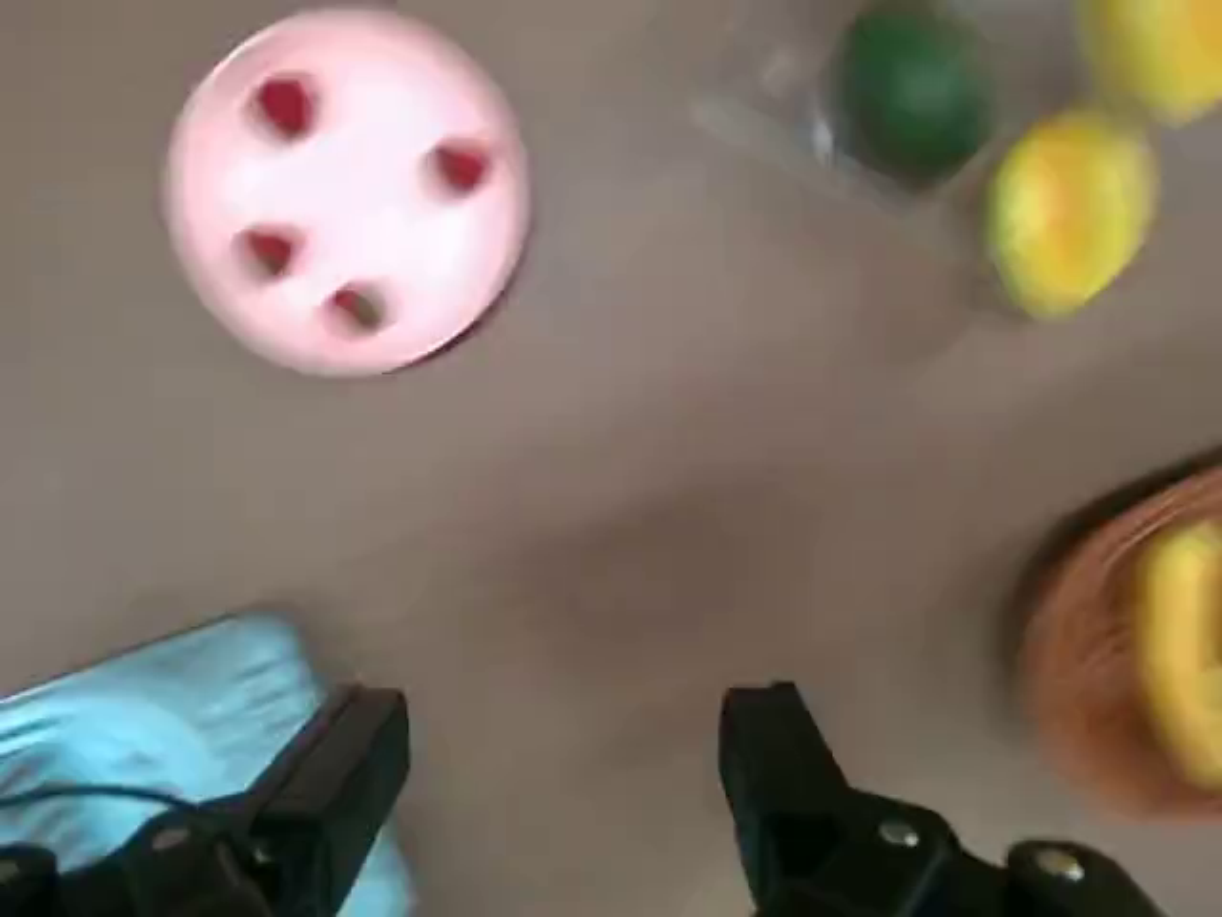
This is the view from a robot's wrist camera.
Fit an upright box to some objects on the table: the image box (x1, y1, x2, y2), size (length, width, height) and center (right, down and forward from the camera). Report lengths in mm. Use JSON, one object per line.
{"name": "pink plate", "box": [166, 10, 529, 376], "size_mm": [214, 198, 15], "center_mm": [-159, -156, 447]}

